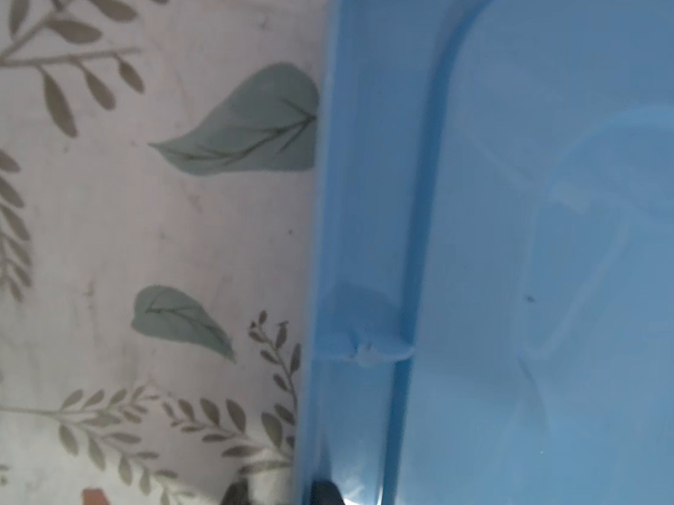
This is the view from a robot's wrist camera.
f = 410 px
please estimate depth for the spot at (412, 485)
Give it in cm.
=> Around 9.6 centimeters.
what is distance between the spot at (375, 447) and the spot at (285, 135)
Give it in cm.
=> Roughly 6.7 centimeters in a straight line.
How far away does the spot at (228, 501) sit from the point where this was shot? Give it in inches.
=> Estimated at 3.3 inches.
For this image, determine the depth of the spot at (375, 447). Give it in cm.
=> The spot at (375, 447) sits about 9.3 centimeters away.
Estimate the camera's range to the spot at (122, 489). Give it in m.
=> Around 0.086 meters.
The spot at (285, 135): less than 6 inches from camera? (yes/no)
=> Yes
